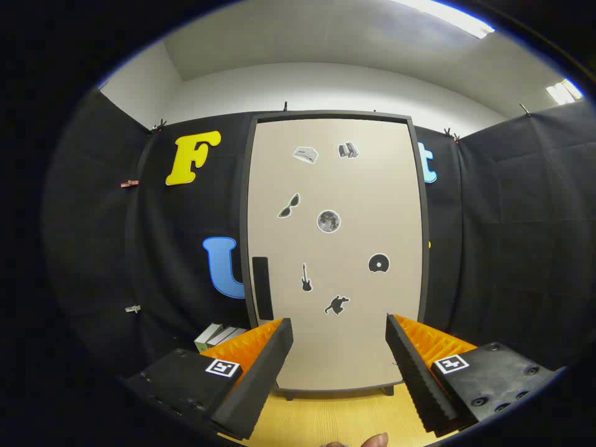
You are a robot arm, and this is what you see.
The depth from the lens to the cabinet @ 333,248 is 371 mm.
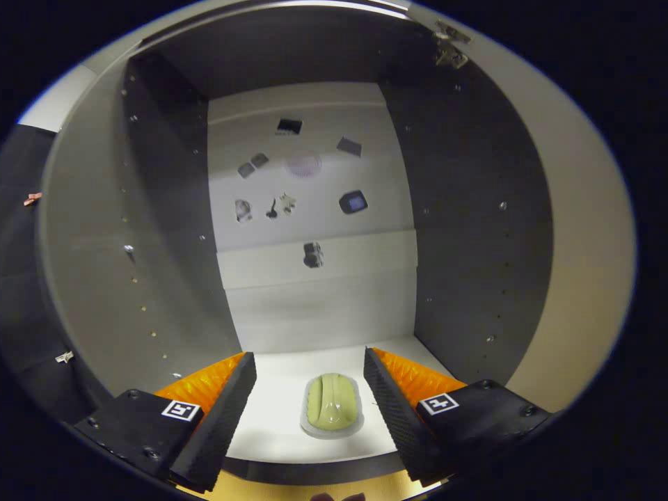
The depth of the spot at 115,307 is 114 mm.
